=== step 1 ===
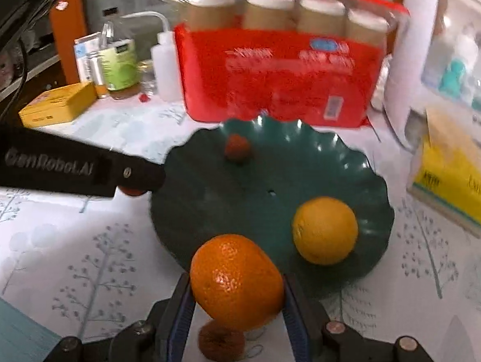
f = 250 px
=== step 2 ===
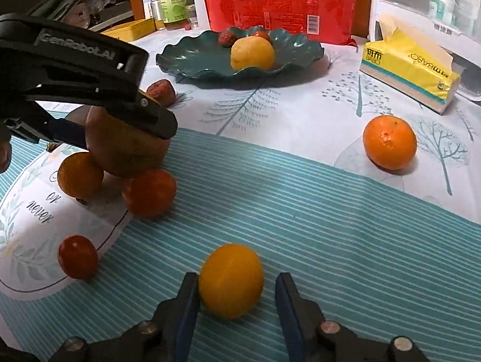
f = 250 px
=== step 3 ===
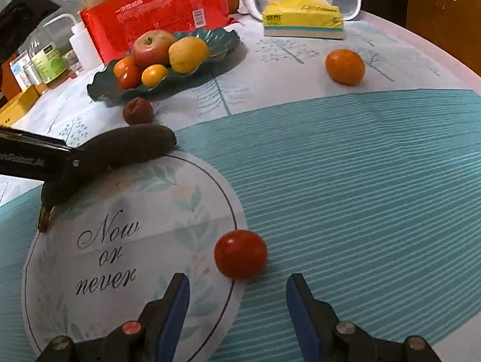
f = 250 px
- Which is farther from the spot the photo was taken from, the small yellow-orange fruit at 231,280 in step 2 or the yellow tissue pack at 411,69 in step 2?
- The yellow tissue pack.
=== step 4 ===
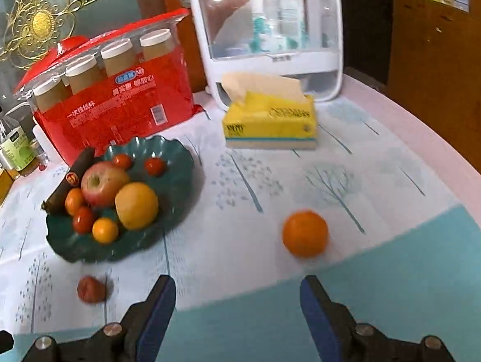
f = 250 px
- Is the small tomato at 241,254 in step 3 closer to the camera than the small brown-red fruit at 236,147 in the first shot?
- Yes.
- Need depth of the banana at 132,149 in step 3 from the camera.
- About 19.3 centimetres.
